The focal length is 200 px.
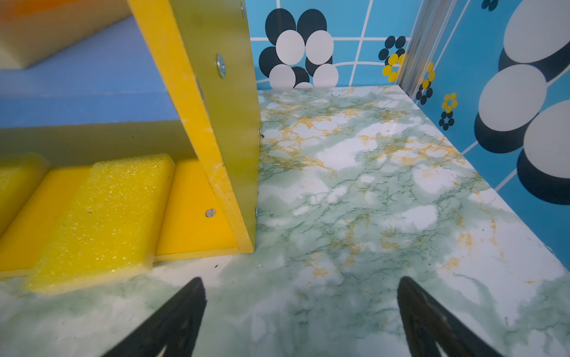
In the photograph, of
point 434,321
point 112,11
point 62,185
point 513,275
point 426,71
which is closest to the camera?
point 434,321

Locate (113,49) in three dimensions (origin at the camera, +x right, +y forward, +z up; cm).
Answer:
(-9.6, 10.5, 6.1)

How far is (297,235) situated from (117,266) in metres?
0.142

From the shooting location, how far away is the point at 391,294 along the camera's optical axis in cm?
16.9

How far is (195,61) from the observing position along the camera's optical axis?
0.079 meters

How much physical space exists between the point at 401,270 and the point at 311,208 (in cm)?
9.8

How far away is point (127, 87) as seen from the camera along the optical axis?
0.083 m

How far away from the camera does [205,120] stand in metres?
0.089

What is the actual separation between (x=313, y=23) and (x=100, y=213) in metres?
0.408

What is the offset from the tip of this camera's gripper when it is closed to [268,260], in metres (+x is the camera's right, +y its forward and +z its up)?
(-0.024, 0.086, -0.022)

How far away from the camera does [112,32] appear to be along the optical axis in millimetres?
120

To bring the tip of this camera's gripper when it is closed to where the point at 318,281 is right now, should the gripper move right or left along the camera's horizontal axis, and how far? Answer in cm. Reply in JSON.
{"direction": "right", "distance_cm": 2.0}

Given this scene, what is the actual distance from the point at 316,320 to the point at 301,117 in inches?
10.47

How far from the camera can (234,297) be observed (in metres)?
0.161

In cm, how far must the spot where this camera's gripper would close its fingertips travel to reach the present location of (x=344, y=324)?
9.0

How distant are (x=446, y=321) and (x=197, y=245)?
175 mm

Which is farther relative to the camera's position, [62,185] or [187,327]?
[62,185]

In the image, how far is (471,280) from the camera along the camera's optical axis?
0.178 m

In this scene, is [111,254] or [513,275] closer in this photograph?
[111,254]

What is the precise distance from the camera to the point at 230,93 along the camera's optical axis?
0.128 meters

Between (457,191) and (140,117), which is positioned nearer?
(140,117)

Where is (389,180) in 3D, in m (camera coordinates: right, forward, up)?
(0.119, 0.252, -0.006)

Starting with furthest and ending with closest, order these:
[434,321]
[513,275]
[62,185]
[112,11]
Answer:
[62,185]
[513,275]
[112,11]
[434,321]

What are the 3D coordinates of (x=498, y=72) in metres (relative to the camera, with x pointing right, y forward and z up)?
(0.289, 0.283, 0.136)

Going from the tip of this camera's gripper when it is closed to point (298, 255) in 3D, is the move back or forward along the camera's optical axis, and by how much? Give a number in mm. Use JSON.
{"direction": "forward", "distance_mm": 90}

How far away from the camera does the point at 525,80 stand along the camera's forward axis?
0.251 metres

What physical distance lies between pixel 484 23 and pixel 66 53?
1.535 ft
